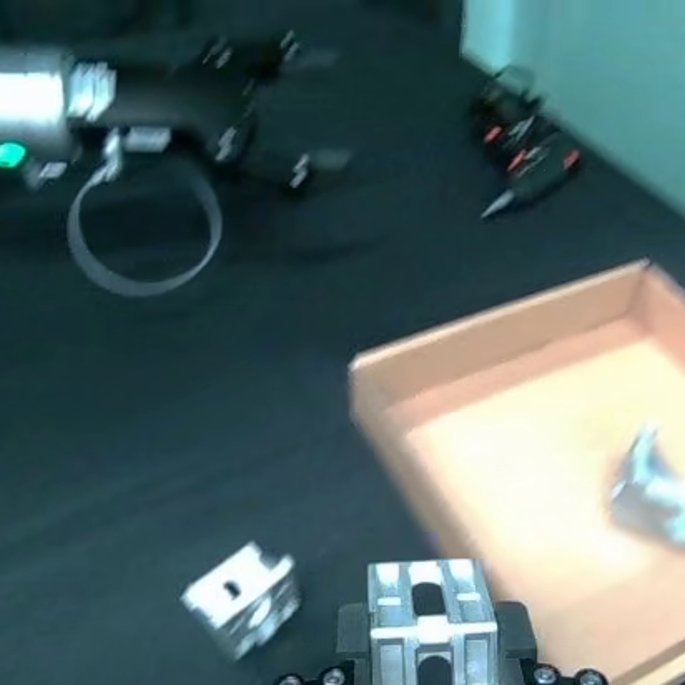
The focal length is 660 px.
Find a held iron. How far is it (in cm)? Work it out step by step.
Location: (431, 679)
Endpoints: (371, 663), (497, 657)
Apparent size = sqrt((497 - 371)**2 + (663 - 657)**2) = 126 px
Real size ~ 2.9 cm
Distance from the camera = focal length * real size / apparent size = 660 * 2.9 / 126 = 15.2 cm
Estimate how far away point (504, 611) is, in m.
0.156
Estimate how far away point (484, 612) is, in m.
0.153
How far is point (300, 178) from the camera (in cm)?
35.8
